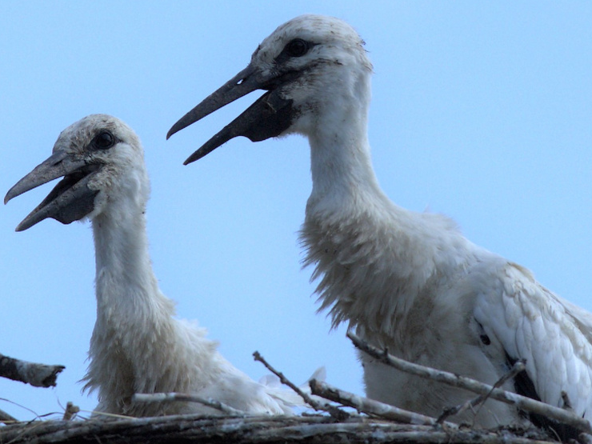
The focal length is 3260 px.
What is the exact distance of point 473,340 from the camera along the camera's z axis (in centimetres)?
1054

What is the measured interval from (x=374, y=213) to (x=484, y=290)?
1.98 feet

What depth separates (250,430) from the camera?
734cm

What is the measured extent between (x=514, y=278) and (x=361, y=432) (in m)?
3.31

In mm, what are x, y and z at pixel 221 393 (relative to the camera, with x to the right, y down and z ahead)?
(-255, 584, 11130)

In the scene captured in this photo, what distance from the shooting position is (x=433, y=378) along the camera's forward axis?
7.82 m

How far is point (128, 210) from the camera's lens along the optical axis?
1205cm

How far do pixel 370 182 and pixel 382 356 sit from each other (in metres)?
3.60

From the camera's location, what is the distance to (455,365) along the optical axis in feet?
34.7

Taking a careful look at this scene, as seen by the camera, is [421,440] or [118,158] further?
[118,158]

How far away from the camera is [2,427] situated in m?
7.53

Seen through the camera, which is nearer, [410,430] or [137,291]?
[410,430]

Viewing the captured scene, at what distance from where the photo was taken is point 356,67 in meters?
11.6

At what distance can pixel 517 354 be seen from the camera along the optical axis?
10366mm

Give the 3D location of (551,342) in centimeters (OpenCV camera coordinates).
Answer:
(82, 38, 1047)

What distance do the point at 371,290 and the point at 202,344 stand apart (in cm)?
103

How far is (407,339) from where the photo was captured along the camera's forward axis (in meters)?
10.8

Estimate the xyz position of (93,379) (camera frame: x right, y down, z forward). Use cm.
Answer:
(-73, 57, 1168)

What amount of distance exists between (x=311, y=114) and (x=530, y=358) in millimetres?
1565

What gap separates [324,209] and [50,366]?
417cm

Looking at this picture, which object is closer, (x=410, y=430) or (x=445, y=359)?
(x=410, y=430)
